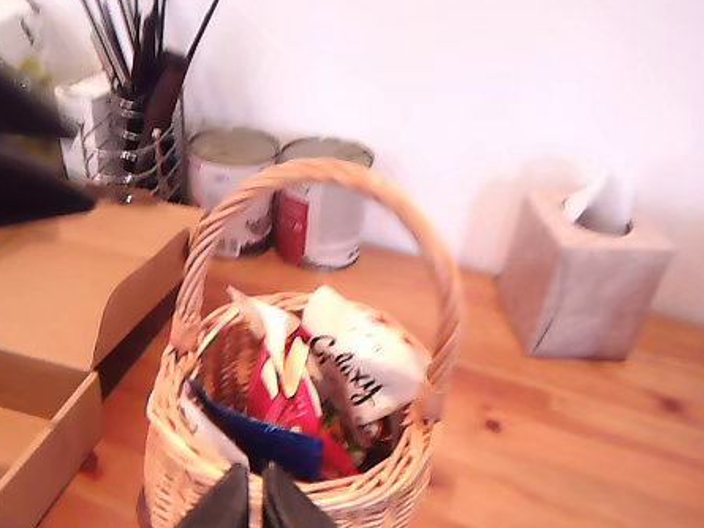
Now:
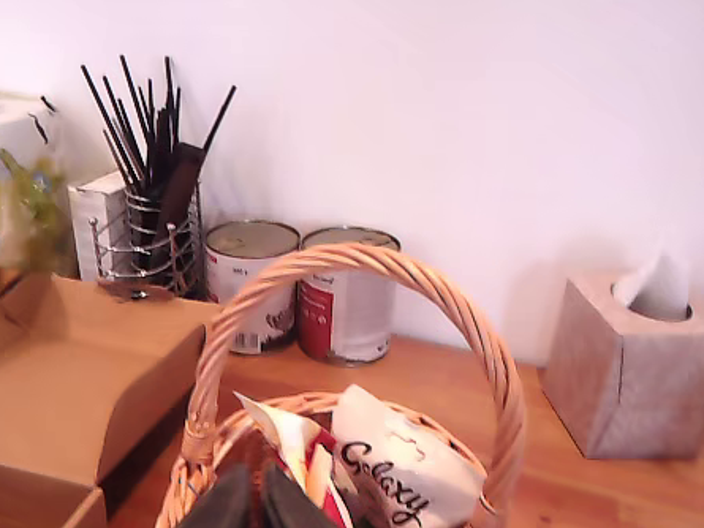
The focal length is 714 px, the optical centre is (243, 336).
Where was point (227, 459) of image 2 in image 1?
[210, 347]
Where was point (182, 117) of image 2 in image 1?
[167, 24]
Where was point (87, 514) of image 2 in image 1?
[84, 394]
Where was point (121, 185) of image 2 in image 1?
[106, 89]
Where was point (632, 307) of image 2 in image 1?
[578, 222]
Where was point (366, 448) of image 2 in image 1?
[331, 341]
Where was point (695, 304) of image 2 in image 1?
[635, 221]
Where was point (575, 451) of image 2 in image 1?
[518, 350]
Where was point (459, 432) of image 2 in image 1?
[414, 329]
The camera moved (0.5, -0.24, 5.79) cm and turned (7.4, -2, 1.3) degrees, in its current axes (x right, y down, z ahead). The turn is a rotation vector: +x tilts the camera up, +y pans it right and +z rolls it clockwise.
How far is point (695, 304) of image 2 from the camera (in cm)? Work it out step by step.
Match in image 1: (635, 221)
Lens distortion: small
Corrected for the turn = (635, 221) rotated by (-7.4, 2, -1.3) degrees = (661, 304)
Disparity in x = 661 - 695 = -34 px
Pixels from centre = 661 - 243 = 418 px
Depth = (focal length × move right - pixels from centre × move ahead) / disparity = (714 × 0.5 - 418 × 5.79) / (-34) = (357 - 2420.22) / (-34) = -2063.22 / (-34) = 60.7 cm
